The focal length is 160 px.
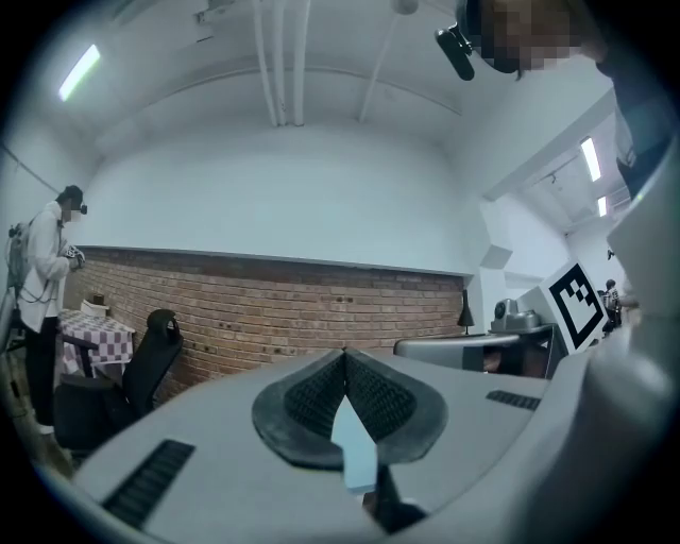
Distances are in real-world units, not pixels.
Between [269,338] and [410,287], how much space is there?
3.494 ft

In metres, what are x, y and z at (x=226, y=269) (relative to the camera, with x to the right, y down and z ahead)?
(-0.803, -0.006, 0.986)

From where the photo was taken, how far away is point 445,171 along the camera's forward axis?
4.605ft

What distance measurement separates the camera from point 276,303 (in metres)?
0.996

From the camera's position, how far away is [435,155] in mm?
1443

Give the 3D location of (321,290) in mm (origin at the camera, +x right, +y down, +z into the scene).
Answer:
(-138, 137, 1065)

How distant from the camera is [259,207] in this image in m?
0.983

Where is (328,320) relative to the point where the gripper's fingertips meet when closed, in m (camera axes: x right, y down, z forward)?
(-0.095, 0.276, 0.918)

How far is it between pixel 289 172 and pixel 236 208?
47.4 centimetres

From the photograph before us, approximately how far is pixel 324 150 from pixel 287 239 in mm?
884

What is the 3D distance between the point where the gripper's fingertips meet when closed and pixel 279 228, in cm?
100.5

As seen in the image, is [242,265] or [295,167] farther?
[295,167]

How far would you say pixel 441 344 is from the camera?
0.368 feet

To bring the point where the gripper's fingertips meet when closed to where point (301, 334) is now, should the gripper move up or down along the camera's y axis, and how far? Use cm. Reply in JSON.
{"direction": "down", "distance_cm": 35.8}

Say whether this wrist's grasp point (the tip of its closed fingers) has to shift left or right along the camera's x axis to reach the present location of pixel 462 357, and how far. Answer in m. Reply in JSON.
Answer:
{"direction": "right", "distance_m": 0.086}

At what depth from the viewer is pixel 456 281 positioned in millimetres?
1269

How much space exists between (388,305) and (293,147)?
1.503 m

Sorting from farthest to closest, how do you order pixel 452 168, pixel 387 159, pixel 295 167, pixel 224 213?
pixel 452 168
pixel 387 159
pixel 295 167
pixel 224 213

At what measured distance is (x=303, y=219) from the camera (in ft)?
3.329

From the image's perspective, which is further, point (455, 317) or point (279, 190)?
point (455, 317)

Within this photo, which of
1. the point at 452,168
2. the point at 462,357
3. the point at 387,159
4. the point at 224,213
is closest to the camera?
the point at 462,357

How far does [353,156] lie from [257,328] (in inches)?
60.07

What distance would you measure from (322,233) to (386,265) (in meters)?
0.463

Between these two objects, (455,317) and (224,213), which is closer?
(224,213)

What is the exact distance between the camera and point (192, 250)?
844 mm

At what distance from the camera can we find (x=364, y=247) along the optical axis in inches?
40.96

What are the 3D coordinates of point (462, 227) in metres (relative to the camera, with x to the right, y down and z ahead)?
(1.107, -0.389, 1.255)
